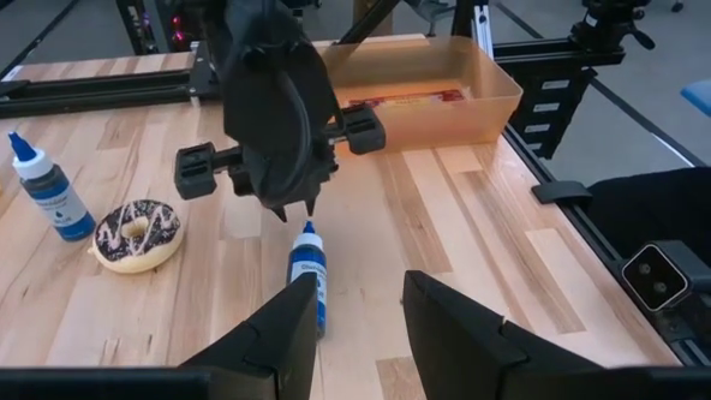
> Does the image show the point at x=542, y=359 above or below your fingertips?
below
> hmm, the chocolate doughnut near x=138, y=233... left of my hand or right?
left
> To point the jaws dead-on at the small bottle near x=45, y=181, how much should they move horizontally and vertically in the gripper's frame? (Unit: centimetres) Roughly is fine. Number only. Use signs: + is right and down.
-27, 3
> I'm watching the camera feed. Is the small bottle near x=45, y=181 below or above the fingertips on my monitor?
above
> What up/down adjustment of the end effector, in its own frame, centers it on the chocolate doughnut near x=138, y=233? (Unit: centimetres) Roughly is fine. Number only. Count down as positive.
9
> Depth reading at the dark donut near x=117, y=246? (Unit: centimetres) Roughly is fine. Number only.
35
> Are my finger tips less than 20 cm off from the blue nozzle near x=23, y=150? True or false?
false
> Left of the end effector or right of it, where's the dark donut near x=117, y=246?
left
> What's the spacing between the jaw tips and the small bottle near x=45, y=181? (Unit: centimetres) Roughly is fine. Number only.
37
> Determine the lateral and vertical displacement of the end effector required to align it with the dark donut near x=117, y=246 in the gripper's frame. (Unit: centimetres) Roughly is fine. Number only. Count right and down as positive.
-20, 9
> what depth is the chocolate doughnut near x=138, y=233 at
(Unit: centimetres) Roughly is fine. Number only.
38
